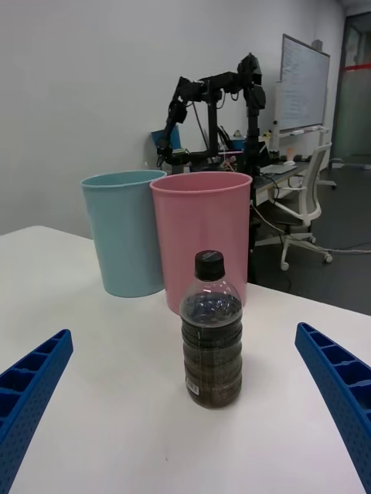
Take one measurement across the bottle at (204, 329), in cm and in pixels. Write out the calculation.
Actual size ~ 6.5 cm
Endpoints: (182, 329), (242, 329)
Size in the image = 242 - 182 = 60 px
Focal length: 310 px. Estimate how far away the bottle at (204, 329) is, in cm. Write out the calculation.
Distance from the camera = focal length * actual size / size in the image = 310 * 6.5 / 60 = 33.6 cm
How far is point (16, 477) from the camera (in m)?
0.30
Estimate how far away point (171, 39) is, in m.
2.18
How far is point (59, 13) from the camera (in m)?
1.54
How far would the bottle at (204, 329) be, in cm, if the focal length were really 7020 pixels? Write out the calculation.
Distance from the camera = focal length * actual size / size in the image = 7020 * 6.5 / 60 = 760.5 cm
